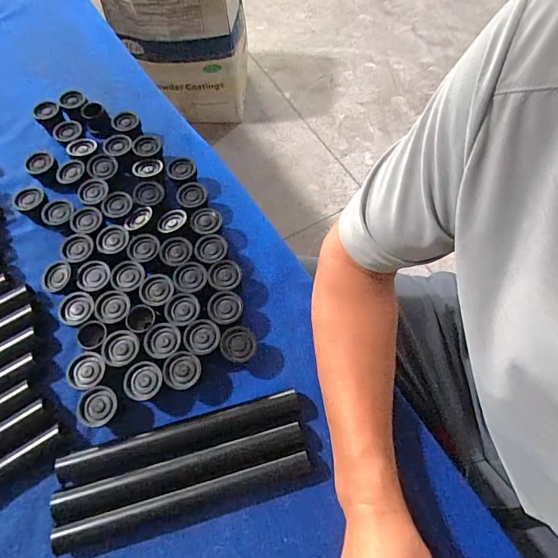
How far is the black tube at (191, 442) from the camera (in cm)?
36.9
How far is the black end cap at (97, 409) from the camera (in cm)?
37.1
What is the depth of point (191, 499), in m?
0.339
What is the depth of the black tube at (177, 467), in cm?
35.4
